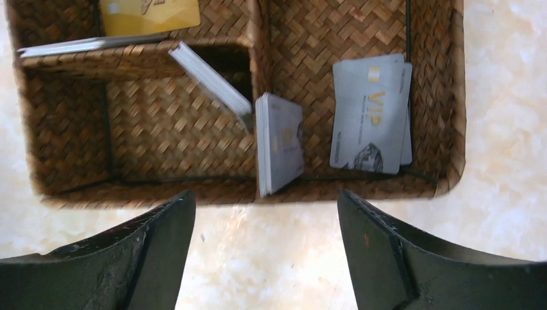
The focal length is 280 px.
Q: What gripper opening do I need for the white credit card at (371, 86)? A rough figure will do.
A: 5 cm
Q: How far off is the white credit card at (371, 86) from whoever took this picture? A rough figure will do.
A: 21 cm
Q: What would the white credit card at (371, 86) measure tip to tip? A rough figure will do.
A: 8 cm
